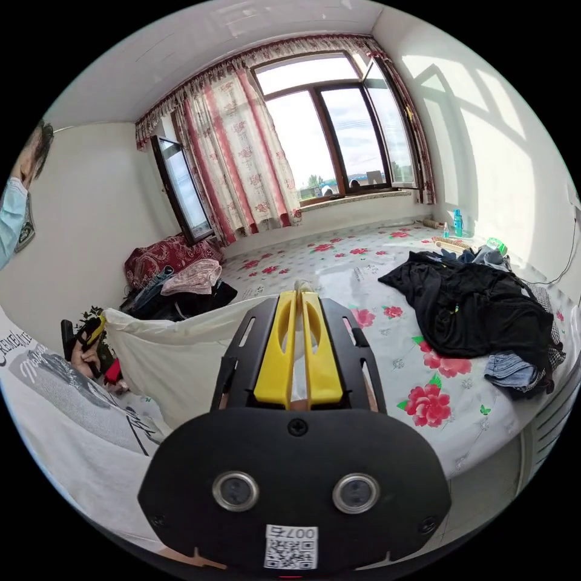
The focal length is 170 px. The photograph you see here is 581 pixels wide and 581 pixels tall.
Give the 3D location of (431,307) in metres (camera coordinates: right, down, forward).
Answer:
(0.598, 0.040, 0.581)

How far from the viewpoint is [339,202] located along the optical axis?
5.712 feet

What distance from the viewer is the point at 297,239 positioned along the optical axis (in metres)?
2.048

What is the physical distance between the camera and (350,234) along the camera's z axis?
5.989ft

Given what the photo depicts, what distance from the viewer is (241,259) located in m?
2.124

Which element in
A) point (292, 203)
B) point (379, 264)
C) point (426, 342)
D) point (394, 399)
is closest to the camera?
point (394, 399)

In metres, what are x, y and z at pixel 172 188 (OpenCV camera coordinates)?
(-1.391, -1.276, 1.459)

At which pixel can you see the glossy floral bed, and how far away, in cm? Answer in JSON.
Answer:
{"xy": [388, 265], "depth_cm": 103.5}

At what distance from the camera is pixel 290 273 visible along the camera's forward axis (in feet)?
4.443

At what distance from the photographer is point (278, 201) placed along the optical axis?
5.889ft

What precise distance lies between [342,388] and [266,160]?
2.196 m

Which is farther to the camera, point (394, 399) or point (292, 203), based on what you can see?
point (292, 203)

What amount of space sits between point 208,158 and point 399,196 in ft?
7.721

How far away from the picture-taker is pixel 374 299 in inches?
31.68

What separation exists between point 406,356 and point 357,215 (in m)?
1.804

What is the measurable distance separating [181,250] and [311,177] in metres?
1.832

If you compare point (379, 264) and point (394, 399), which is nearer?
point (394, 399)

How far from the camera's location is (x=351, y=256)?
1306 mm
